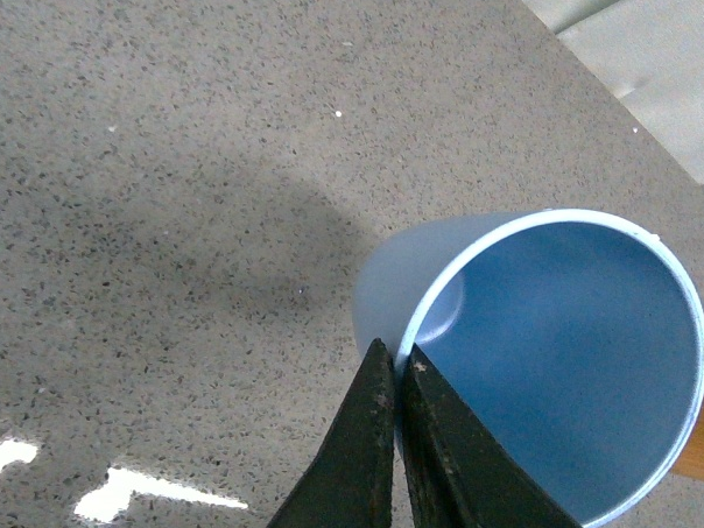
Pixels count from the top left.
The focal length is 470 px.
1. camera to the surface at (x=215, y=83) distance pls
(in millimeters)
Approximately 244 millimeters.
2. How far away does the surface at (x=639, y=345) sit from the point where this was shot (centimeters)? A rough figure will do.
The surface at (x=639, y=345) sits about 12 centimeters away.
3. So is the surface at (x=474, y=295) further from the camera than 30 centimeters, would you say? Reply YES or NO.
NO
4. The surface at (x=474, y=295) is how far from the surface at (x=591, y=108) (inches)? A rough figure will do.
I'd say 14 inches.
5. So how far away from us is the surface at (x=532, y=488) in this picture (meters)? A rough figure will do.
Close to 0.06 meters.
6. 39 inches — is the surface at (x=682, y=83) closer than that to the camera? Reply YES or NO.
YES
